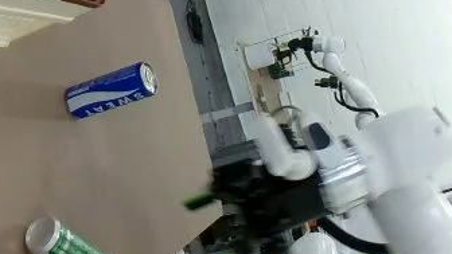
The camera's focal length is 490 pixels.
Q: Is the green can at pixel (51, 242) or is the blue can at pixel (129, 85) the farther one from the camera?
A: The blue can is deeper.
